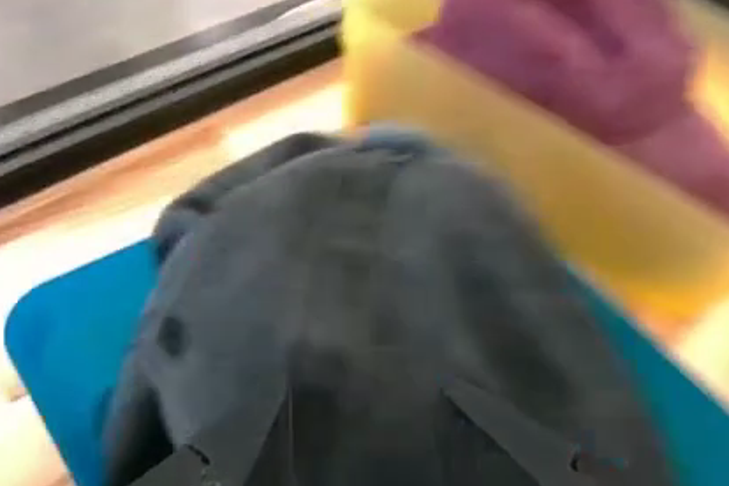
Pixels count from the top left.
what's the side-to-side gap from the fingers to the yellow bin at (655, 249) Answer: It's 14.8 centimetres to the right.
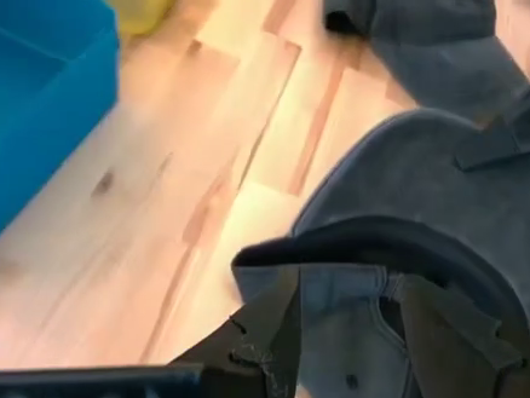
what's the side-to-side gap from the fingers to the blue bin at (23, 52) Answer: It's 23.2 centimetres to the left.
